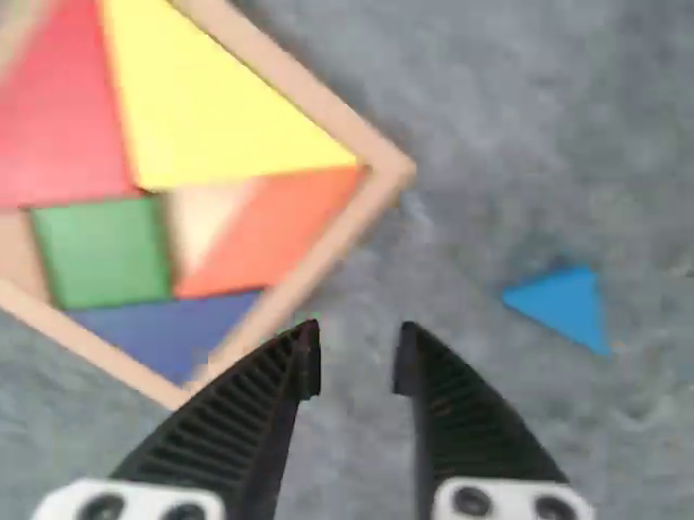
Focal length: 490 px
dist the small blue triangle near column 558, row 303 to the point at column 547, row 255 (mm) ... 17
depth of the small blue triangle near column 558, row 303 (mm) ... 172
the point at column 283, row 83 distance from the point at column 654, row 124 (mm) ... 120
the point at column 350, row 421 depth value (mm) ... 195
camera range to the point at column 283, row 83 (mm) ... 146
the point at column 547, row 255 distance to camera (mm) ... 174
